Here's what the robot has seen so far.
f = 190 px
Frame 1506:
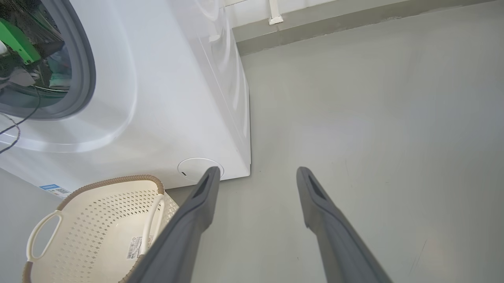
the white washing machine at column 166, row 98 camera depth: 0.286 meters
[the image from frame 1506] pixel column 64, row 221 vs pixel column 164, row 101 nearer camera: pixel column 164, row 101
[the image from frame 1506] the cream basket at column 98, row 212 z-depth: 0.460 meters
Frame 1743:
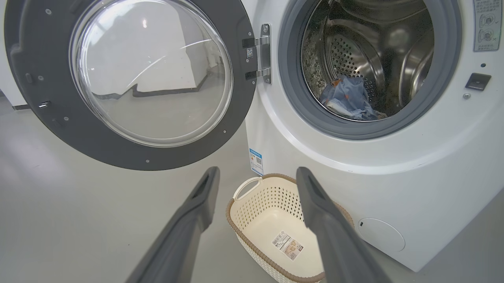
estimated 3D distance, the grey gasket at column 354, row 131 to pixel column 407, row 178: 0.122 meters
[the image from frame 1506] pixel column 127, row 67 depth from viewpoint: 0.264 meters
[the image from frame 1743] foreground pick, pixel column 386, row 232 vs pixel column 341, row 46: pixel column 386, row 232
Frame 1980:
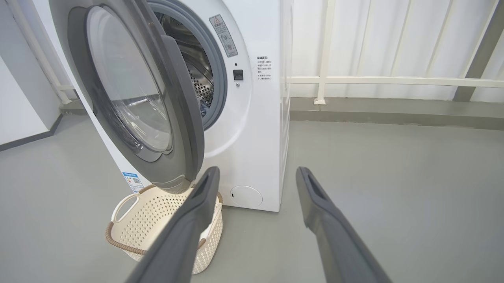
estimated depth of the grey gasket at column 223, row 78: 0.420 meters
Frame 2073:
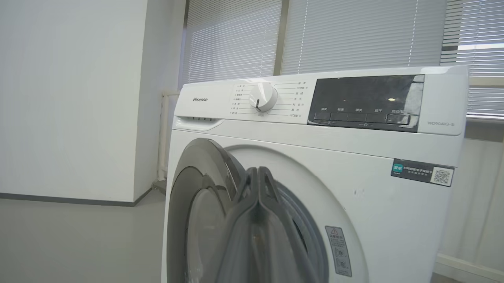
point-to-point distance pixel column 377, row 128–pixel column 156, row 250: 1.212 meters
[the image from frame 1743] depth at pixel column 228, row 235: 0.556 meters
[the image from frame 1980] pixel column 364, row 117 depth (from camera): 1.061 meters
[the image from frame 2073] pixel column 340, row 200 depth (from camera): 0.275 meters
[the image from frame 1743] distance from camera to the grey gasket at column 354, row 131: 0.394 meters
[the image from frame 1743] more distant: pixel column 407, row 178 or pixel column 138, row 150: pixel column 138, row 150
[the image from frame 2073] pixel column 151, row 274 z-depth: 0.875 meters
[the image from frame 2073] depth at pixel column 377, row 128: 0.253 meters
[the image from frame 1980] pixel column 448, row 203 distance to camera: 0.585 meters
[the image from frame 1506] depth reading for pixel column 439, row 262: 0.286 meters
